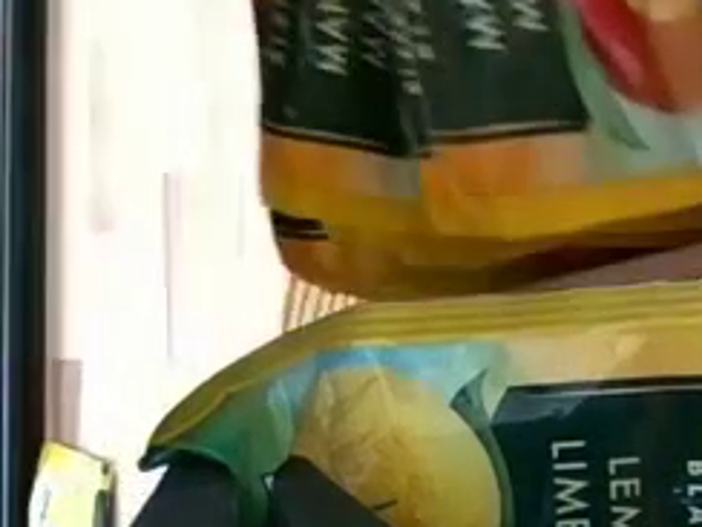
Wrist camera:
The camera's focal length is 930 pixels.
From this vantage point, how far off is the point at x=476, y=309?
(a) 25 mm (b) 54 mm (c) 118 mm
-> (c)
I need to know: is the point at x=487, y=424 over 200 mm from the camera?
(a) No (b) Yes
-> (a)
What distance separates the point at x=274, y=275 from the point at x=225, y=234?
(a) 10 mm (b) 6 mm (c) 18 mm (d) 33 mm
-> (d)
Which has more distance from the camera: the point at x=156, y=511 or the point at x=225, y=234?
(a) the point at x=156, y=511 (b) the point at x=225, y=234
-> (b)
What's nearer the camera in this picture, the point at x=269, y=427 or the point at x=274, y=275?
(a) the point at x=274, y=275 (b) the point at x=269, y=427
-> (b)
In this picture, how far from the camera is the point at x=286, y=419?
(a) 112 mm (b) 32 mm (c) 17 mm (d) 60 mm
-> (a)
